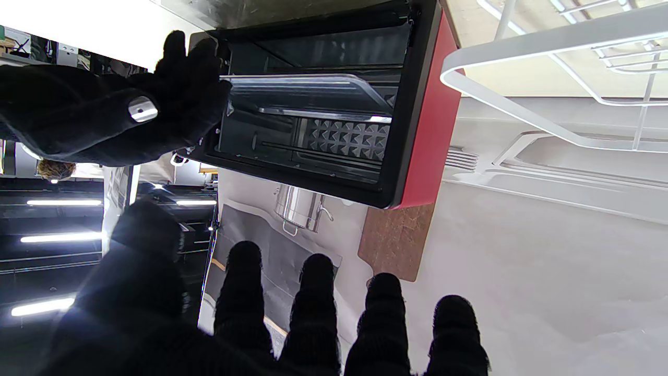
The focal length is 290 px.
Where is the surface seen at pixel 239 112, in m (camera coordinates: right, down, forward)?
(-0.110, -0.112, 0.391)

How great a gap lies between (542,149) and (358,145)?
309 mm

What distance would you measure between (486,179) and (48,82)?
58.0 cm

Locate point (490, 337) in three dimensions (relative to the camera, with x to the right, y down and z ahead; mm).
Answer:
(303, 254, 501)

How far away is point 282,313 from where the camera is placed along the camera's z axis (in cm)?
89.9

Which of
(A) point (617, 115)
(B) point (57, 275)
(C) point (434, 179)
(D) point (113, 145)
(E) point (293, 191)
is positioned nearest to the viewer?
(D) point (113, 145)

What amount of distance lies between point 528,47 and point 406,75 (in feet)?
0.359

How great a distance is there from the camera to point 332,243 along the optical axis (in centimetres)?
71.7

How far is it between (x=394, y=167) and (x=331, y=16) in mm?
169

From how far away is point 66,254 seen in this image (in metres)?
3.304

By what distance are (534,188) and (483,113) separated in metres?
0.155

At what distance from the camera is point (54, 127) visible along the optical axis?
0.563 feet

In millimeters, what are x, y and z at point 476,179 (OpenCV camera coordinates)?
(285, -27, 516)

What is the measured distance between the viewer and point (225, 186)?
105.6 cm

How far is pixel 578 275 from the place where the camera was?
1.434 feet

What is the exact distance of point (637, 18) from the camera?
0.094m

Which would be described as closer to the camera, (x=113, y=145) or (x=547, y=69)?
(x=113, y=145)

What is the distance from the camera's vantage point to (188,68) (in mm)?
234

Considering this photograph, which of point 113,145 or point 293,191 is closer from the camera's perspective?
point 113,145

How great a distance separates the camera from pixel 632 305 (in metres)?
0.403

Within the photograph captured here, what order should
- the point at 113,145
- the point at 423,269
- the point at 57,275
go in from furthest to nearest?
the point at 57,275 → the point at 423,269 → the point at 113,145

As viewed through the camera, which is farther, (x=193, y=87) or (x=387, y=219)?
(x=387, y=219)

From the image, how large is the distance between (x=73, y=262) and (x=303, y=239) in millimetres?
3939
